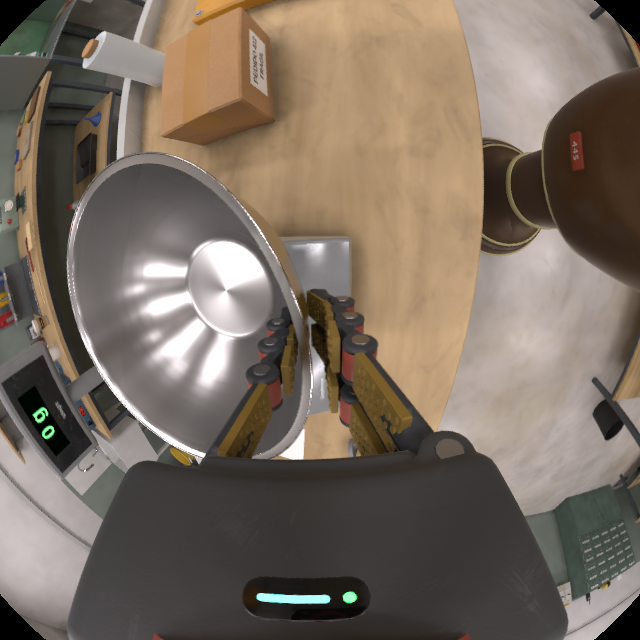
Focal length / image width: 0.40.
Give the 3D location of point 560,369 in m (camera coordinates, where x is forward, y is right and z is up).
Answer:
(1.103, 1.564, -0.322)

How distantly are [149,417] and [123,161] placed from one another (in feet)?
0.799

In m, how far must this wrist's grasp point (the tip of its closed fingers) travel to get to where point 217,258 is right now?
0.148

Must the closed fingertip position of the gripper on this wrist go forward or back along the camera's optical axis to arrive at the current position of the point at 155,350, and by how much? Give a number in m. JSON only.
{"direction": "forward", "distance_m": 0.091}

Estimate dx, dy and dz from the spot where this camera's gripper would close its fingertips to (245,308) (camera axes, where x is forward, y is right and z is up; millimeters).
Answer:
(98, -74, 18)

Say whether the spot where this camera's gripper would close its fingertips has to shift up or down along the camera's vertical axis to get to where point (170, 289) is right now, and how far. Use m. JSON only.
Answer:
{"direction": "up", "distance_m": 0.041}

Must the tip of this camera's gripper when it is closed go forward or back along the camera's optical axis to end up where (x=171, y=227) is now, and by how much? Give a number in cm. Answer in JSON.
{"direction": "forward", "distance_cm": 4.7}

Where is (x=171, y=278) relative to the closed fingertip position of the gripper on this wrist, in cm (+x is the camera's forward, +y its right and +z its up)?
(9.0, -16.6, 5.3)

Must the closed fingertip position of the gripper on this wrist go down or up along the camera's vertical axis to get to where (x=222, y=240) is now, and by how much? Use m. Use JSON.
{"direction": "up", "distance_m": 0.087}

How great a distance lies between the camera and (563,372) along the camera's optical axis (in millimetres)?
1101

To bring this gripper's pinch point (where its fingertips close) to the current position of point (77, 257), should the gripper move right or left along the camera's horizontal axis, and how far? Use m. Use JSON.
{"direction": "left", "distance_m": 0.220}

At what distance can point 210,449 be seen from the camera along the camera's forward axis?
0.231 feet

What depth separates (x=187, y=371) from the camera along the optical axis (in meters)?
0.270

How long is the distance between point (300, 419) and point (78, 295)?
9.80 inches

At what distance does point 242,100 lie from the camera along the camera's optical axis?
0.738 feet

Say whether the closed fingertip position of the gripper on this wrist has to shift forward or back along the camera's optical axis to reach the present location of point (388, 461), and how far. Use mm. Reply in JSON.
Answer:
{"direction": "back", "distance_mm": 117}

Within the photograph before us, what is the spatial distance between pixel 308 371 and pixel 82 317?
0.250 meters

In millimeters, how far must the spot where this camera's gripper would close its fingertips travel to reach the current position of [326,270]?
186

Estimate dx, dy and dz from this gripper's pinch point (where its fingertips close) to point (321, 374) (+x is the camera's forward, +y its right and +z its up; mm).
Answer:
(234, 9, -83)

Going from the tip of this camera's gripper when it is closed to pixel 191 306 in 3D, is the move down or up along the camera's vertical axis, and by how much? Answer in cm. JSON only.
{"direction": "up", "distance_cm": 2.1}
